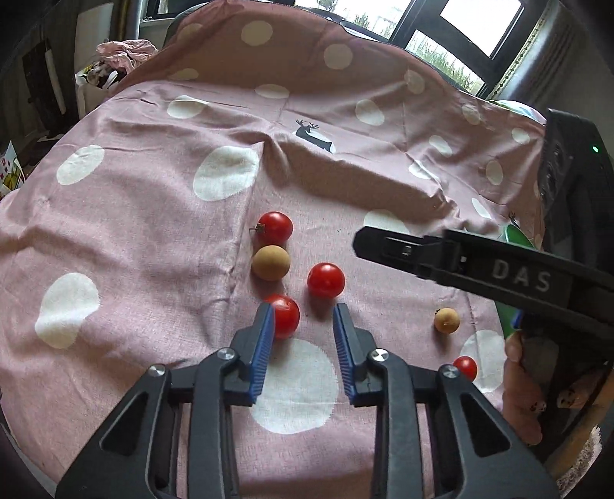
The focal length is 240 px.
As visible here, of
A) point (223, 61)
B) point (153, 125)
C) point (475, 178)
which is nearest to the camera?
point (153, 125)

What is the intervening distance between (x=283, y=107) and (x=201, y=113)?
150 millimetres

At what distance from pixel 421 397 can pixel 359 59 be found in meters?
0.590

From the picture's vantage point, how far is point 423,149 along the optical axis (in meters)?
0.419

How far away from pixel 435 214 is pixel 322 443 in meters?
0.300

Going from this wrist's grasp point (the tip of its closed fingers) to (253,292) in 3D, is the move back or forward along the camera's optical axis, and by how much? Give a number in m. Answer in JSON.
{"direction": "forward", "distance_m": 0.033}

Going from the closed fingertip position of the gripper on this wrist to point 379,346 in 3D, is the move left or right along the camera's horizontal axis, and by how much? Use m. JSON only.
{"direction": "right", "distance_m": 0.058}

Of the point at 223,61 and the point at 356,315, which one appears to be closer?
the point at 356,315

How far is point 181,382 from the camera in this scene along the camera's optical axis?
0.216 feet

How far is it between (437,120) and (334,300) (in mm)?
546

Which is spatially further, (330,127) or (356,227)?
(330,127)

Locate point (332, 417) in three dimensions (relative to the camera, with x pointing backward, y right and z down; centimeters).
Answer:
(-13.2, 1.6, 11.3)

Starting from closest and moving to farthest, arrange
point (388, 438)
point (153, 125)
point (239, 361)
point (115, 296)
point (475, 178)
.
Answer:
point (388, 438) < point (239, 361) < point (115, 296) < point (153, 125) < point (475, 178)

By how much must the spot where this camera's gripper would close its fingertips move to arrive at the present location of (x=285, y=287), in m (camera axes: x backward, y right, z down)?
(-0.049, -0.017, -0.007)

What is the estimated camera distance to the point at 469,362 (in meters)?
0.161

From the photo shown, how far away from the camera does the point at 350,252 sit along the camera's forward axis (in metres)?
0.222

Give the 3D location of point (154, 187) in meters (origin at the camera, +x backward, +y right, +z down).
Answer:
(-0.179, -0.142, -0.060)

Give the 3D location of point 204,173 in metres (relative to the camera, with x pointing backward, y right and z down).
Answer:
(-0.198, -0.098, -0.073)

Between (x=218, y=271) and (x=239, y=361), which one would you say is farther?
(x=218, y=271)

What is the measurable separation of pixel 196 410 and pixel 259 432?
0.081m

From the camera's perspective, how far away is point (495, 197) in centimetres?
46.7

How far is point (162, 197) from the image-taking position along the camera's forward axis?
0.176 metres

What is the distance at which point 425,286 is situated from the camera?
229 mm

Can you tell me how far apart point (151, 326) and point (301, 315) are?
10.5 cm

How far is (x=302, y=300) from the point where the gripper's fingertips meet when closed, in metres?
0.048

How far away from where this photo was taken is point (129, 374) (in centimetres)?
9.3

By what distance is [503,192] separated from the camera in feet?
1.523
